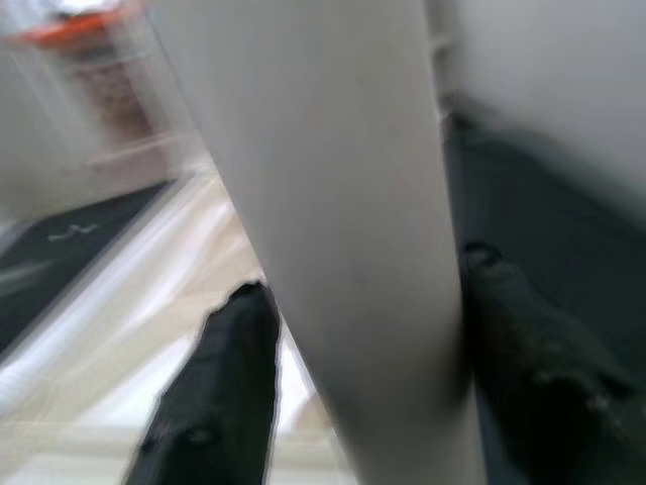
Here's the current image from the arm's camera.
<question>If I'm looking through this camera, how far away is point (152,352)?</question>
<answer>about 29.5 cm</answer>
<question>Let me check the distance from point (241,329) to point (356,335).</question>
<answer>about 2.0 cm</answer>
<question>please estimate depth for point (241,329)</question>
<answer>about 7.2 cm</answer>
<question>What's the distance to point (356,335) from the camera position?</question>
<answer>about 7.1 cm</answer>
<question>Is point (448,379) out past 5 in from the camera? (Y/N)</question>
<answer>N</answer>
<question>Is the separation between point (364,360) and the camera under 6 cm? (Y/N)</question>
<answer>N</answer>
